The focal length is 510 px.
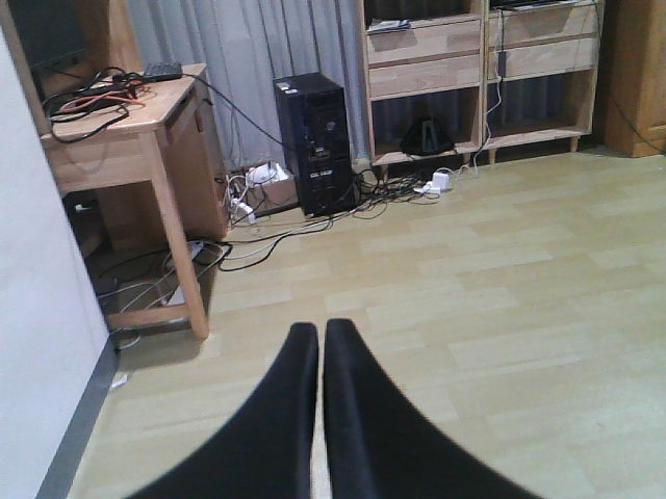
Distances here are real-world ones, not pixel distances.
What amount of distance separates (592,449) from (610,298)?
0.638 m

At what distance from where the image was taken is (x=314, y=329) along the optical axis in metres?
0.110

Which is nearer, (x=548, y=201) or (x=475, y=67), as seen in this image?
(x=548, y=201)

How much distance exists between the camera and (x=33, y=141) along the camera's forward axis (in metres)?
1.319

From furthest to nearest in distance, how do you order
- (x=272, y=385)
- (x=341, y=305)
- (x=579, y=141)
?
1. (x=579, y=141)
2. (x=341, y=305)
3. (x=272, y=385)

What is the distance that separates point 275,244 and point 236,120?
3.315ft

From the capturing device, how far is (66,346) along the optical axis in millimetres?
1326

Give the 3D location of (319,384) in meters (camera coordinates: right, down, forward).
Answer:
(0.000, 0.039, 0.129)

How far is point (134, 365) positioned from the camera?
163.2cm

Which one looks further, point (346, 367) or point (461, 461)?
point (346, 367)

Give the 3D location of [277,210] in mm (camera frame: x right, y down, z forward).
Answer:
(-220, -86, 2589)

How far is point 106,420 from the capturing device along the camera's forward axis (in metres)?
1.431

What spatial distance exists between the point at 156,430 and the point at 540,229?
5.280ft

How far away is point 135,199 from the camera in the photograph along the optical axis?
227.8cm

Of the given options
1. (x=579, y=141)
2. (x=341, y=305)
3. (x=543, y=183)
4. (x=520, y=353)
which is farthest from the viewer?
(x=579, y=141)

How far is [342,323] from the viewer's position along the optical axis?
0.111 m

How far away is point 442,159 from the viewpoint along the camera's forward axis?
9.416 ft

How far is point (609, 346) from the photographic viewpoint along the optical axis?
1440 mm

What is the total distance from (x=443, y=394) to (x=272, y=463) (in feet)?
4.555

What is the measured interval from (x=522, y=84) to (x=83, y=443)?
280.1 centimetres

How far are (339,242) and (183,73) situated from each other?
3.219 feet

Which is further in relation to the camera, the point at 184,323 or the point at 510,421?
the point at 184,323

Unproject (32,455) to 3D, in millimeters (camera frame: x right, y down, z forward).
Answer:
(-618, 491, 1111)
